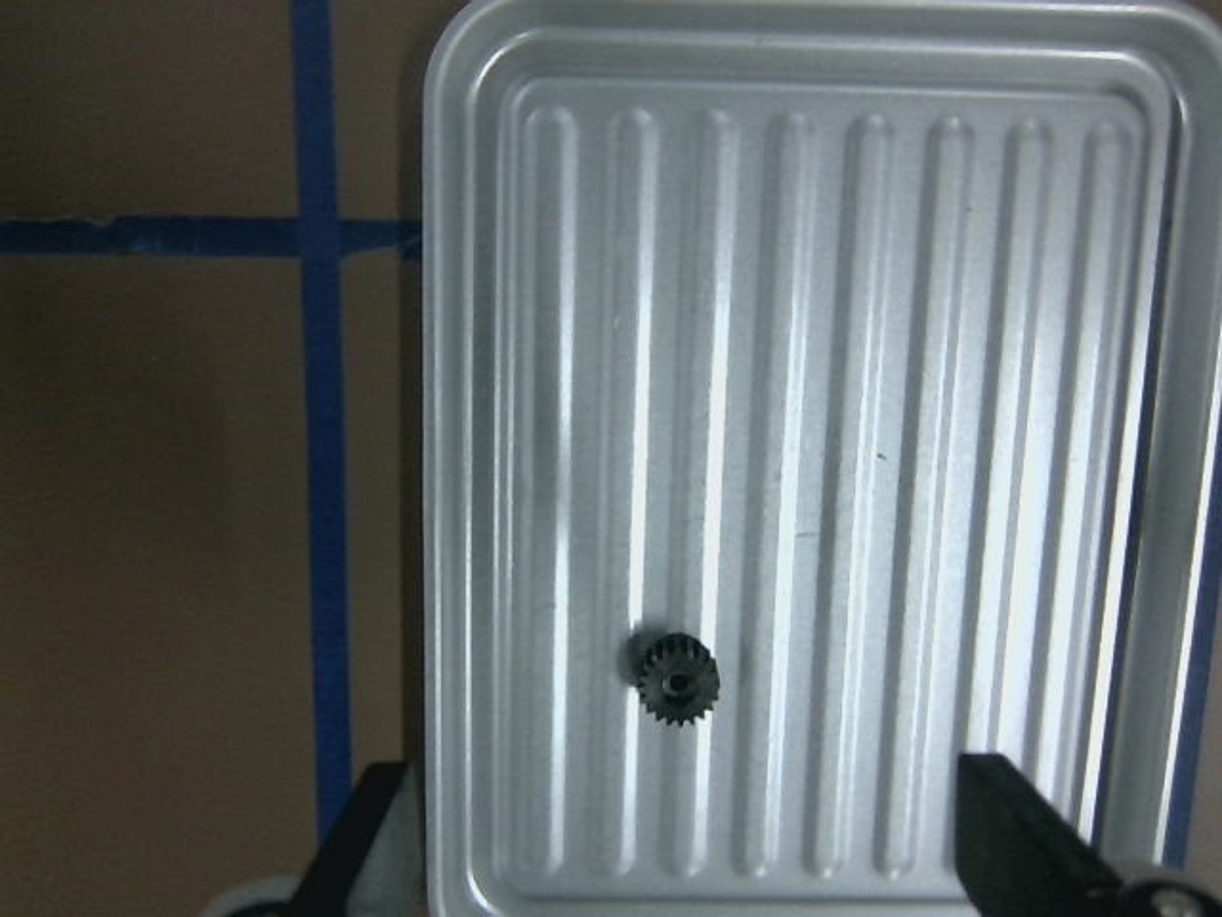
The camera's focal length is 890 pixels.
Tell me the width of the small black toothed bearing gear at (x=676, y=679) in the real world. Give it in centimetres. A rough figure will do.
=> The true width of the small black toothed bearing gear at (x=676, y=679) is 2 cm.
For this image, determine the depth of the small black toothed bearing gear at (x=676, y=679). Give it in centimetres. A rough figure will do.
=> Seen from the camera, the small black toothed bearing gear at (x=676, y=679) lies at a depth of 24 cm.
